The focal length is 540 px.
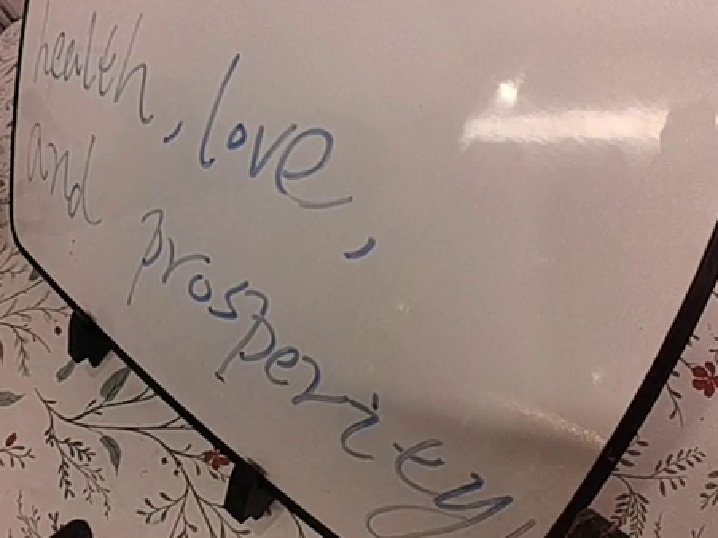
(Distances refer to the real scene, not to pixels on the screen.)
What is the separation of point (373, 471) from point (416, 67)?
0.14m

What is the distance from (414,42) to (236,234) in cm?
10.3

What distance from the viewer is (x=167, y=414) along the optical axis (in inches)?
11.37

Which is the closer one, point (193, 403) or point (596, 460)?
point (596, 460)

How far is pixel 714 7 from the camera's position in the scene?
102mm

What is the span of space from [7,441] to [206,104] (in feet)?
0.89

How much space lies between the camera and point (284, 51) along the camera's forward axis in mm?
180

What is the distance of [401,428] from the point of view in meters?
0.18

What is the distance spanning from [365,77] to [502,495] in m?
0.14

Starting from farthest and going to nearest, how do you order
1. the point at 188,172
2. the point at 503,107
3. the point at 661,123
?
the point at 188,172 > the point at 503,107 > the point at 661,123

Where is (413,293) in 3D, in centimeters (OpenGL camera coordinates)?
(1.7, -0.8, -16.9)

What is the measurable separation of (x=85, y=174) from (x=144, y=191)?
63mm

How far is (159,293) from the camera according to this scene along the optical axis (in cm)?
25.1

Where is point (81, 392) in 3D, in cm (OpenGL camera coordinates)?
(-17.6, -7.9, -30.9)

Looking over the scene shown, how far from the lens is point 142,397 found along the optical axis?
0.30m

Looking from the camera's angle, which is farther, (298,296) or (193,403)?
(193,403)

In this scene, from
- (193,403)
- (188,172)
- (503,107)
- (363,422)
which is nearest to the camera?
(503,107)

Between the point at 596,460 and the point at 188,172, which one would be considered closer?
the point at 596,460

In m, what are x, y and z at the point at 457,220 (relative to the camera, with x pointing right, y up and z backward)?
(0.028, 0.014, -0.155)

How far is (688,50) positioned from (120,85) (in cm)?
24.2

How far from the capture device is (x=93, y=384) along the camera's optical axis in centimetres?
31.0

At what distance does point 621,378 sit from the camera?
13.4cm

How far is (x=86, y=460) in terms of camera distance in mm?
284
